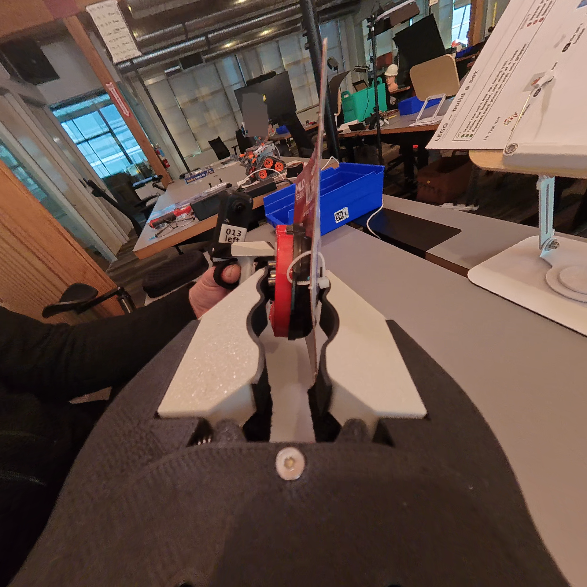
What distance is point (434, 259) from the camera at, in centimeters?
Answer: 46.2 cm
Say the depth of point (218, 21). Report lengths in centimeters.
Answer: 433.9 cm
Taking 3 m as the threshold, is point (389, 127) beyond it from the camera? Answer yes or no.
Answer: No
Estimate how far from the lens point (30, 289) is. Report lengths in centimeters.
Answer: 62.3 cm
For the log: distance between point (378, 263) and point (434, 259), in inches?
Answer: 3.9 in
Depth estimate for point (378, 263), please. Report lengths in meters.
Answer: 0.494 m
